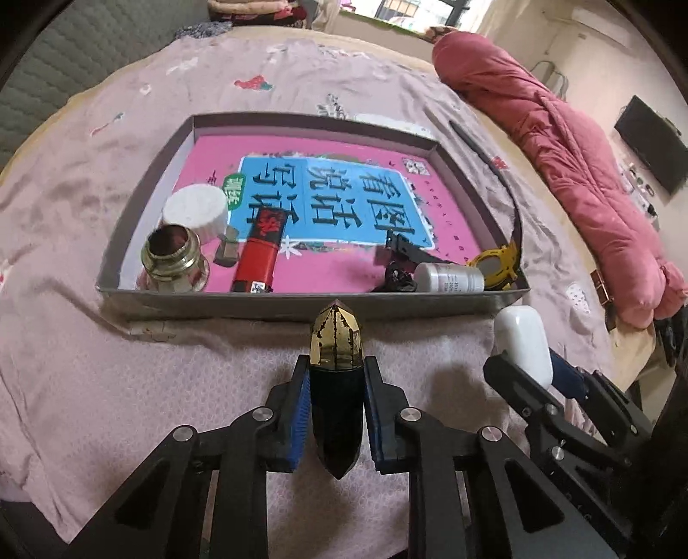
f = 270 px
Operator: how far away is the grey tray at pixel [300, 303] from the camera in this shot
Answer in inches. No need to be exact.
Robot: Roughly 5 inches.
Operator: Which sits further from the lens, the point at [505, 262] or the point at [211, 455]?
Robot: The point at [505, 262].
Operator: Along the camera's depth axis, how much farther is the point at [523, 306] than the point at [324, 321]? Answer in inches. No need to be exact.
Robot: Roughly 1 inch.
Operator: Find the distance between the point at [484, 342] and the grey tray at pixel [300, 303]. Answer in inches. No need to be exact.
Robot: Roughly 6 inches.
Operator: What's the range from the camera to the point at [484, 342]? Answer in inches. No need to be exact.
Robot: Roughly 8 inches.
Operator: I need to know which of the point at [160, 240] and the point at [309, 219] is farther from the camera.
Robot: The point at [309, 219].
